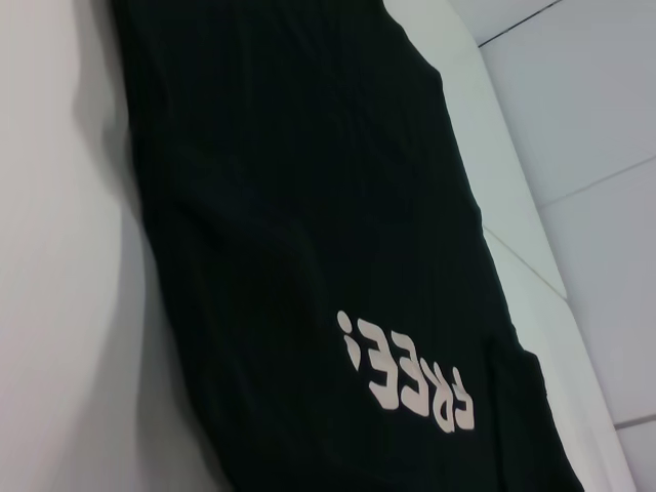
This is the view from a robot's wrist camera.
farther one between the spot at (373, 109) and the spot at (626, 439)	spot at (626, 439)
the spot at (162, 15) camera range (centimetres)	32.2
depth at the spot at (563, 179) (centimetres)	107.8
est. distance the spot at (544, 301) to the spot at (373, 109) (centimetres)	44.7
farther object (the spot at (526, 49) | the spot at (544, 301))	spot at (526, 49)
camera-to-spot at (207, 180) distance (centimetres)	27.7
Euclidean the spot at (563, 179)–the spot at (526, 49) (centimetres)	28.5
